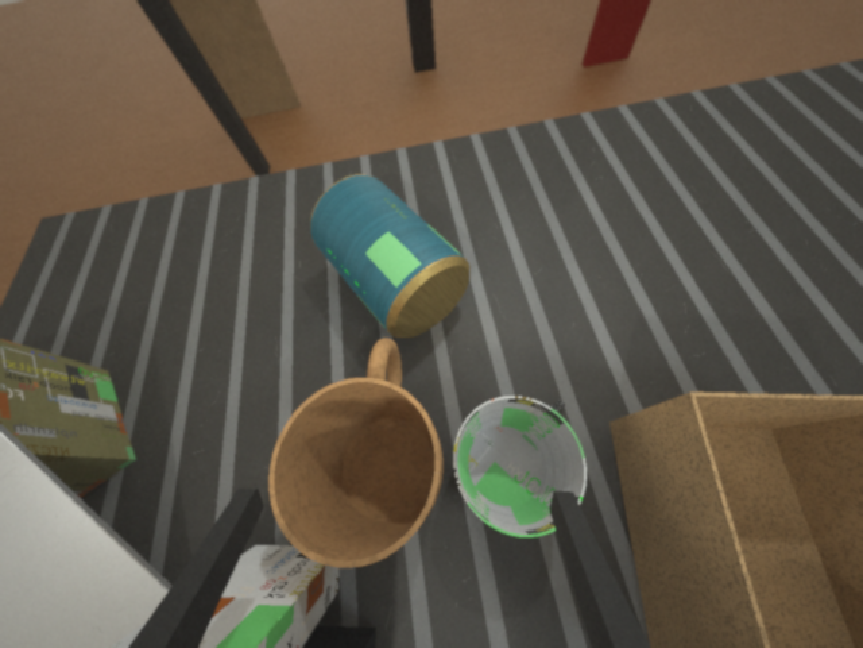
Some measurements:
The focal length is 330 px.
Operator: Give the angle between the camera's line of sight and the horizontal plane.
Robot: 64 degrees.
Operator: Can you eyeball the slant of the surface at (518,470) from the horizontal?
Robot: 0 degrees.
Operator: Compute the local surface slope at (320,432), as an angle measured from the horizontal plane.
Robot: 87 degrees.
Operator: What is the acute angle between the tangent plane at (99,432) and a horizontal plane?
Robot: 90 degrees.
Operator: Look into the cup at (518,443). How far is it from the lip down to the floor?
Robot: 2 in.
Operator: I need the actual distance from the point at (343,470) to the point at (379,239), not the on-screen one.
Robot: 6 in.
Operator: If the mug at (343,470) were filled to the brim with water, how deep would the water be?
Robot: 3 in.
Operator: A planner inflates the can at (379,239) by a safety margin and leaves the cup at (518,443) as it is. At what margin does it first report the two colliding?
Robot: 3 in.
